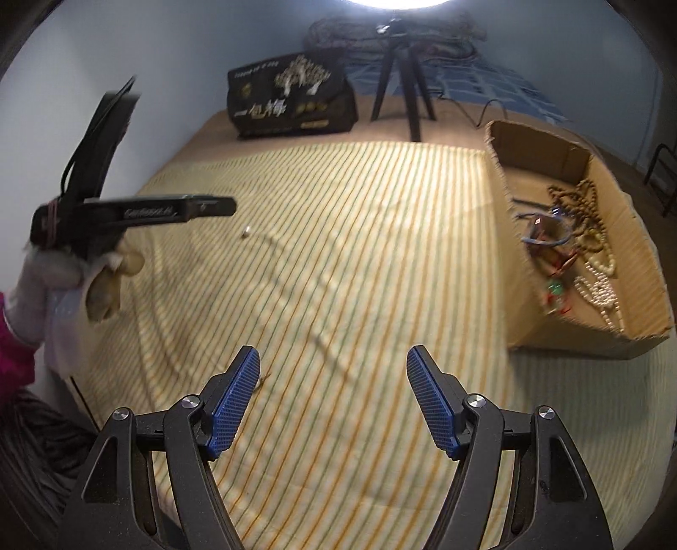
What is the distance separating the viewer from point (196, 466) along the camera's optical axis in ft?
0.149

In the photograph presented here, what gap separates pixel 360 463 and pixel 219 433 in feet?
0.374

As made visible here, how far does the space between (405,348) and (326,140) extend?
0.349 m

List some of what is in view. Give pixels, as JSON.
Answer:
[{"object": "box", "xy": [562, 334]}]

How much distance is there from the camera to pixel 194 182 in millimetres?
378

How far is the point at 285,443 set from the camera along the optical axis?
152 mm

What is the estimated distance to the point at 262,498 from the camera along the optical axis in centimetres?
13.0

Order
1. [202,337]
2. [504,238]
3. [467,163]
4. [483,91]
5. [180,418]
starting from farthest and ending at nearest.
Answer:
[483,91] > [467,163] > [202,337] > [504,238] > [180,418]

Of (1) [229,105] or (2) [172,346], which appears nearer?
(2) [172,346]

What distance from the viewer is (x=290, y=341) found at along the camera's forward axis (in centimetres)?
19.6

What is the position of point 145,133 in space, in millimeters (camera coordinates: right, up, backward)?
(-441, 348, -418)

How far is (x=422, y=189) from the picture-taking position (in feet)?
0.865

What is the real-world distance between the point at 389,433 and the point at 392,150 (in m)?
0.327

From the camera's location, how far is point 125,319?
24.5 centimetres

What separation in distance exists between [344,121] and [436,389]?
0.416 m

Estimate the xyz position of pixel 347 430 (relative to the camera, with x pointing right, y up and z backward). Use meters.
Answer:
(0.009, -0.098, -0.152)

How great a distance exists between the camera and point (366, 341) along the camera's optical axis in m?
0.185

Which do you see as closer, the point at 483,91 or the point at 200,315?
the point at 200,315
